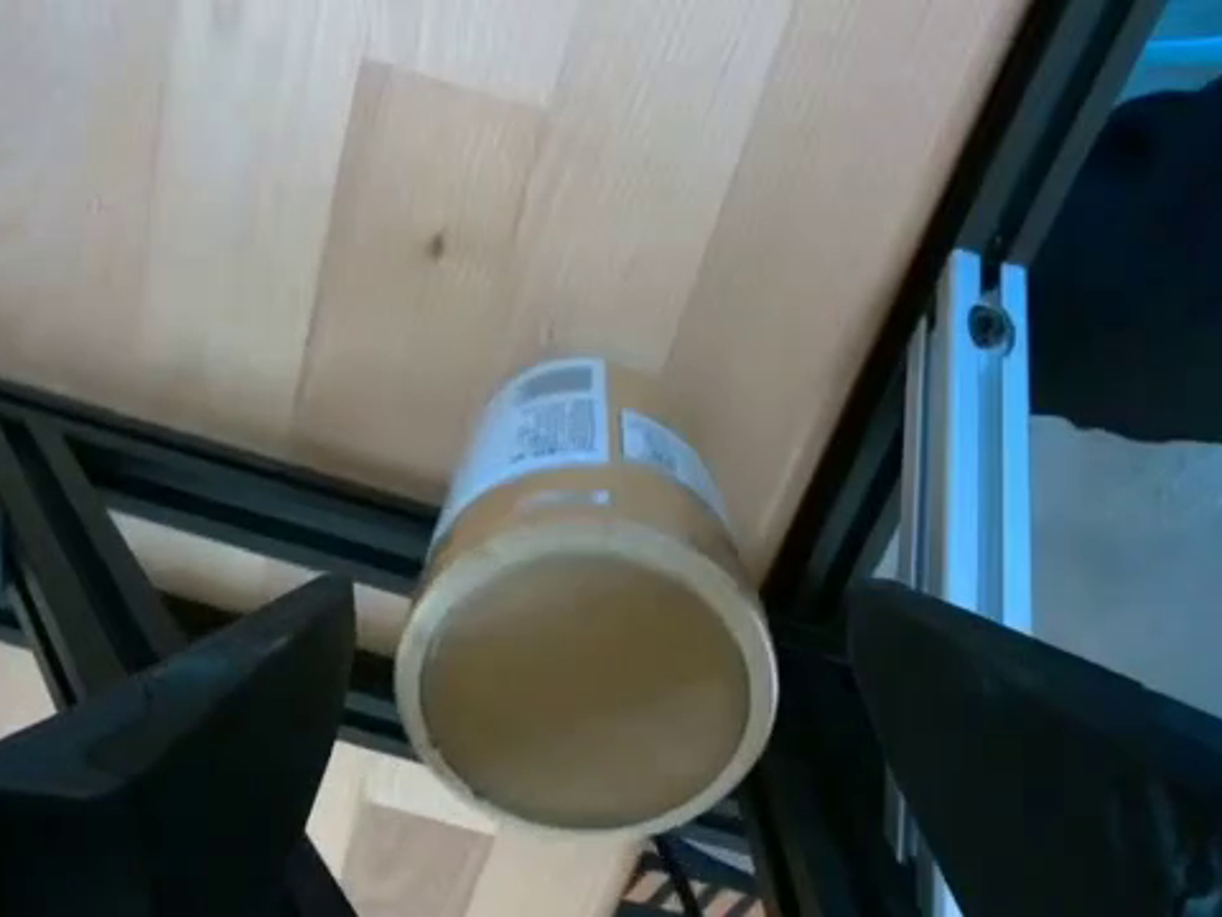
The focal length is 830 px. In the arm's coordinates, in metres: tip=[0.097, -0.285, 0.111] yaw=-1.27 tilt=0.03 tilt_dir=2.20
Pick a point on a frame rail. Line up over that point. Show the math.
Frame rail: at (62, 485)
Spot straight below the gripper: (575, 584)
Gap right in the image ≈ -0.115 m
Gap up in the image ≈ -0.014 m, after correcting for the viewing angle (in raw pixels, the point is above the landing spot)
Image right, in the arm's axes = (cos(yaw), sin(yaw)) = (cos(-1.27), sin(-1.27)) = (0.296, -0.955)
Image up, in the arm's axes = (-sin(yaw), cos(yaw)) = (0.955, 0.296)
Move = gap right × image right + gap up × image up = -0.115 × (0.296, -0.955) + (-0.014) × (0.955, 0.296) = (-0.047, 0.106) m
New position = tip + move = (0.097, -0.285) + (-0.047, 0.106) = (0.050, -0.179) m
Distance to move = √((-0.047)² + 0.106²) = 0.116 m
Already lined up (within 0.02 m)? 0.116 ≥ 0.02, so no
